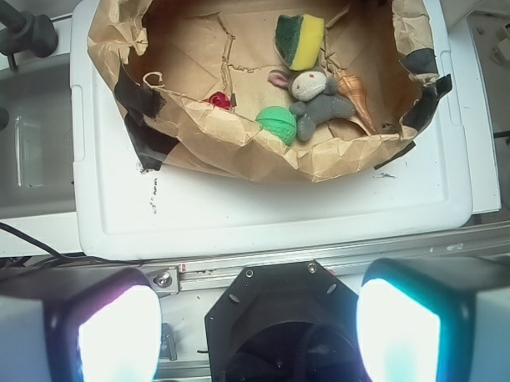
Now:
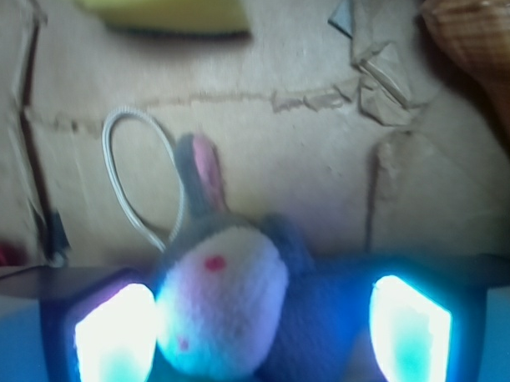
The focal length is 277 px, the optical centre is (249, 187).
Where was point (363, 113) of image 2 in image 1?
[327, 70]
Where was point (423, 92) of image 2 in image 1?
[344, 65]
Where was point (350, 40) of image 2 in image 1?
[324, 52]
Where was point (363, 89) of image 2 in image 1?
[327, 64]
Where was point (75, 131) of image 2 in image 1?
[242, 71]
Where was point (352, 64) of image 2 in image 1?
[324, 58]
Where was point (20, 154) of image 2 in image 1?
[222, 76]
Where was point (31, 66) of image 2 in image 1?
[229, 50]
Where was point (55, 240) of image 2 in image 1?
[232, 103]
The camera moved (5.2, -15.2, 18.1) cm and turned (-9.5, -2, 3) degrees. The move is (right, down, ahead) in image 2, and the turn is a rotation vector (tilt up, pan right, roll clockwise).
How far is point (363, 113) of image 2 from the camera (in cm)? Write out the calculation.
Same point in image 1: (327, 70)
Lens distortion: small
Without the rotation = (327, 70) rotated by (9.5, 2, -3) degrees = (337, 5)
Parallax in y = 5 − 113 = -108 px
Pixels from centre = 5 − 187 = -182 px
Depth = (focal length × move down − pixels from centre × move ahead) / parallax = (277 × (-15.2) − (-182) × 18.1) / (-108) = (-4210.4 − (-3294.2)) / (-108) = -916.2 / (-108) = 8.5 cm
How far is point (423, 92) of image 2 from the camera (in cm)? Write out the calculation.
Same point in image 1: (344, 65)
Lens distortion: too large to triangulate
Depth ≈ 7.7 cm
